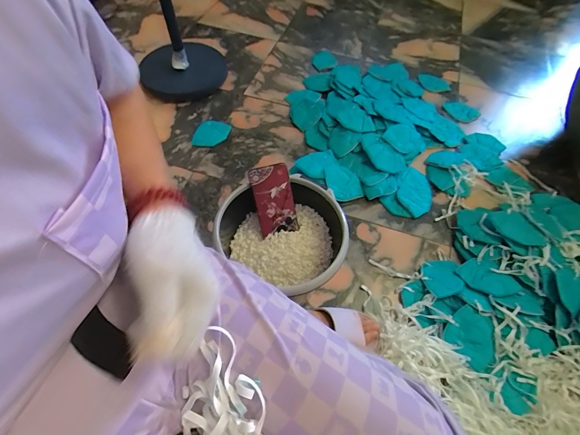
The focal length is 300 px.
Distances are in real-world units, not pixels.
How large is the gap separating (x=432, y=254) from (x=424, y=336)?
0.830ft

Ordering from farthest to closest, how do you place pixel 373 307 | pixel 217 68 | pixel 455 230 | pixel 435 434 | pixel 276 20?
1. pixel 276 20
2. pixel 217 68
3. pixel 455 230
4. pixel 373 307
5. pixel 435 434

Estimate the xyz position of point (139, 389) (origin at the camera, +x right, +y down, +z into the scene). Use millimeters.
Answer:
(-133, 151, 265)

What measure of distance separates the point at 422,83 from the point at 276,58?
61.2 centimetres

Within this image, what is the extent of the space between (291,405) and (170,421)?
0.120 m

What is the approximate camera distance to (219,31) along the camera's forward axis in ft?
4.338

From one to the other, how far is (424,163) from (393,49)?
27.40 inches

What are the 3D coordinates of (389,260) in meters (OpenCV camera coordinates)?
(0.269, 0.118, 0.819)

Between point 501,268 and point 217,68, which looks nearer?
point 501,268

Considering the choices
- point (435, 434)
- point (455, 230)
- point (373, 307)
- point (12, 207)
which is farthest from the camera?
point (455, 230)

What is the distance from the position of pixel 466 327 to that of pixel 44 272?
0.790 m

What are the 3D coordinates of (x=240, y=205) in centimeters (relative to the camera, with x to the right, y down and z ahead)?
(-10.0, -2.5, 61.4)

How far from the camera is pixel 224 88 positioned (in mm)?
1153

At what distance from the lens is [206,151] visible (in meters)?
0.996

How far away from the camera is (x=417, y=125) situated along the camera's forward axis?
1054 millimetres

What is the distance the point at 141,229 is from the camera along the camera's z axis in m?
0.247

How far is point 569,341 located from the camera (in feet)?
2.242

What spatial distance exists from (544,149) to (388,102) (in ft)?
1.767

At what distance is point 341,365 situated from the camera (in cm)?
30.1

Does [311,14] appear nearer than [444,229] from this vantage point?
No

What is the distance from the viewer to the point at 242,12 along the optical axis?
144.0 centimetres

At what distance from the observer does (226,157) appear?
0.981m

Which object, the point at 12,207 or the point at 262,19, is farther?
the point at 262,19
